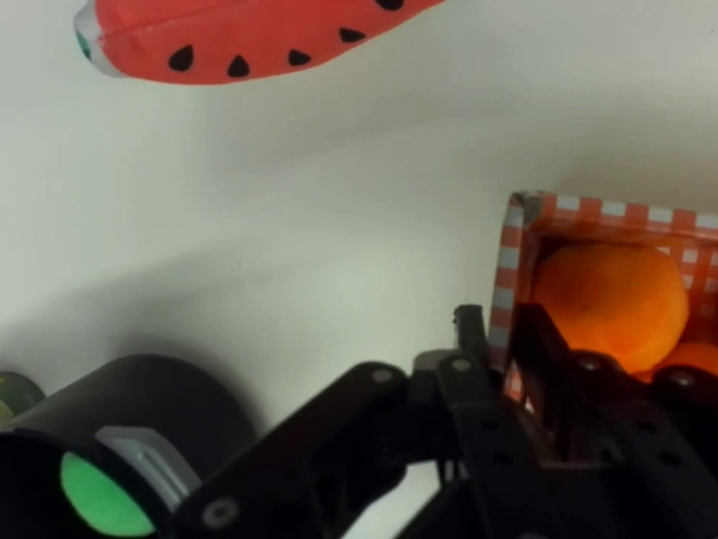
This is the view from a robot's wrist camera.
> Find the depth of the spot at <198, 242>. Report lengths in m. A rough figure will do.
0.27 m.
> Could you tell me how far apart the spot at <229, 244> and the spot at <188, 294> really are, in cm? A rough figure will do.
4 cm.
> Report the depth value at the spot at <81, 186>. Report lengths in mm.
275 mm.
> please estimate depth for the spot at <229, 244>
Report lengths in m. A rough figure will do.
0.26 m.
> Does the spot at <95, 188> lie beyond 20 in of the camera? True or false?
False.
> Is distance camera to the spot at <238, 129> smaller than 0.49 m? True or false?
True.
